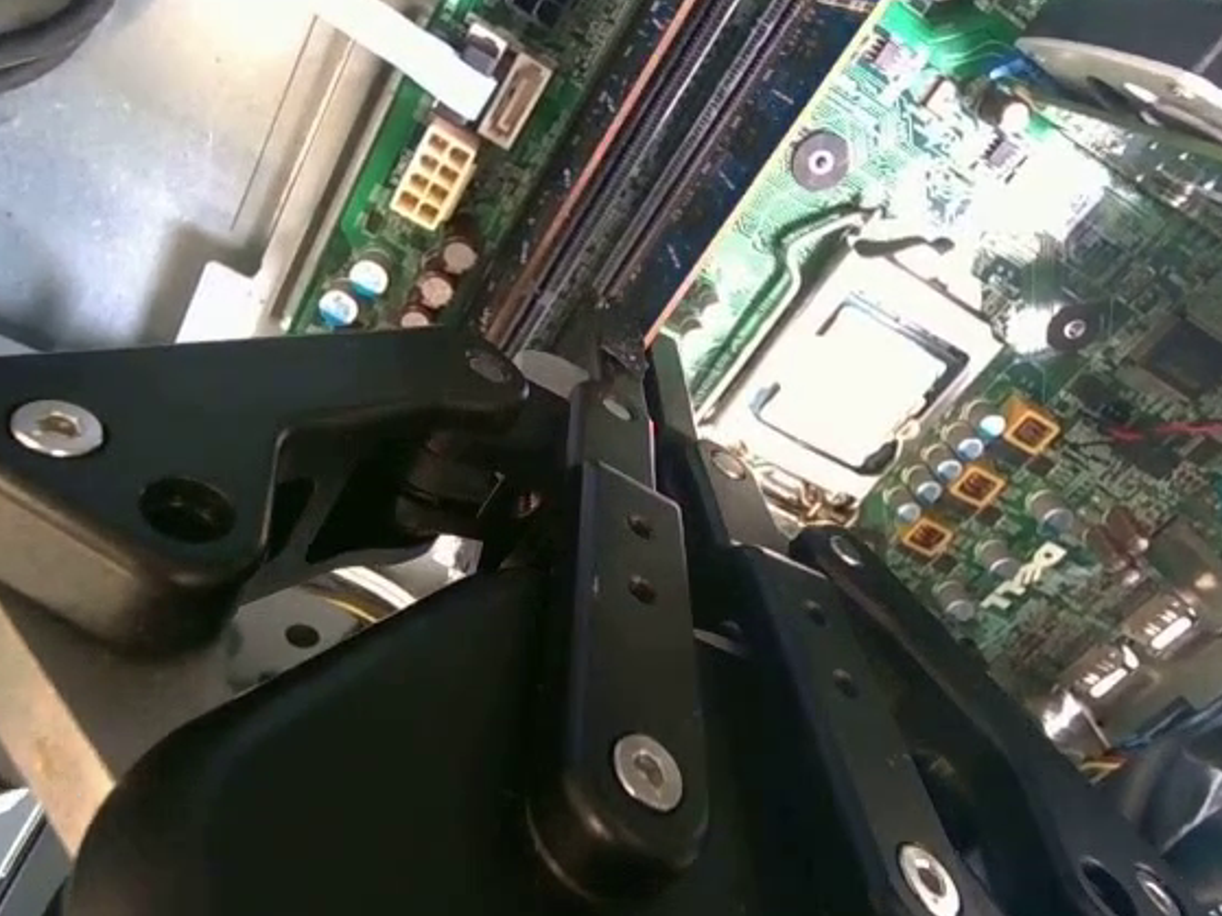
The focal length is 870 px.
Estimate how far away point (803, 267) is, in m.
0.188
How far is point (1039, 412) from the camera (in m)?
0.204
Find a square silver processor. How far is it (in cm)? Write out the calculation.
Location: (877, 350)
Endpoints: (770, 462), (938, 287)
Apparent span = √((938 − 770)² + (462 − 287)²) = 243 px
Real span ≈ 5.5 cm
Distance = focal length × real span / apparent span = 870 × 5.5 / 243 = 19.7 cm
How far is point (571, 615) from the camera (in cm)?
7.7
